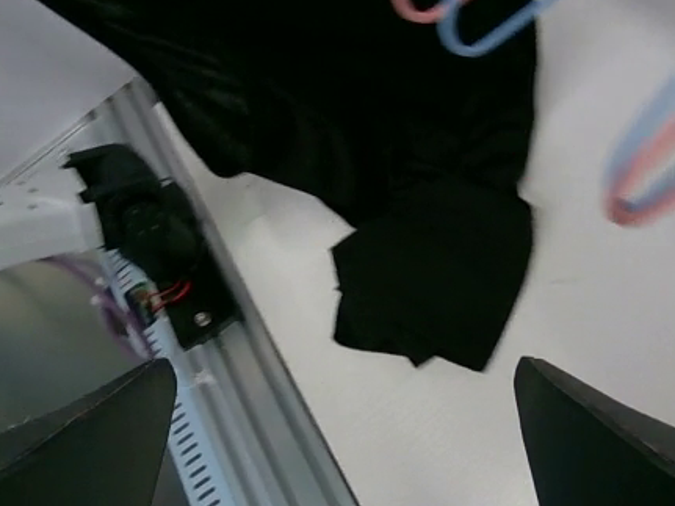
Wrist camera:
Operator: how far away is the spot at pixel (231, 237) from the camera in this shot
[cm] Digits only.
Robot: 63.4
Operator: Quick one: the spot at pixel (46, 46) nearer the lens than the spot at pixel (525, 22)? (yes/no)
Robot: No
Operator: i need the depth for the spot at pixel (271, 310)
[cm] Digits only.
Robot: 57.3
